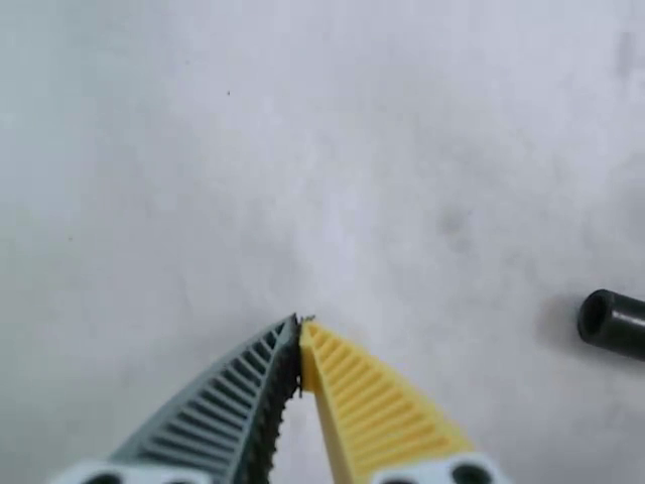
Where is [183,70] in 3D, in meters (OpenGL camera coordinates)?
(-0.049, 0.061, -0.162)

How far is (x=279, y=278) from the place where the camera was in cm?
15.4

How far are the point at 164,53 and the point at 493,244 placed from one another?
13.3 cm

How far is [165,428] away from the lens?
0.280 ft

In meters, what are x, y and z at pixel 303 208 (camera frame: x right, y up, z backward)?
(-0.007, 0.012, -0.156)

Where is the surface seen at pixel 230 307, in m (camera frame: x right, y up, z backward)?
(-0.031, -0.021, -0.153)

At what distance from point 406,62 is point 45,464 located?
0.597 feet

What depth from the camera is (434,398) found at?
149 mm

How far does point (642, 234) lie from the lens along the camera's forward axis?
6.06 inches

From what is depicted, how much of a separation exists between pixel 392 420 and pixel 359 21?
0.445 feet

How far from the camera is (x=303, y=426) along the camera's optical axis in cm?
14.9

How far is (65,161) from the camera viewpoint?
15.8 centimetres

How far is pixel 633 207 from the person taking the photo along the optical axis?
15.5cm

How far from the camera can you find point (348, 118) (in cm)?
15.9

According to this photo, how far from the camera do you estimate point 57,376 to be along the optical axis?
0.496 ft

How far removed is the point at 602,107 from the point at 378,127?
0.078 metres

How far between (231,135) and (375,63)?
5.7 centimetres

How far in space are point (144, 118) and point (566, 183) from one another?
148 mm
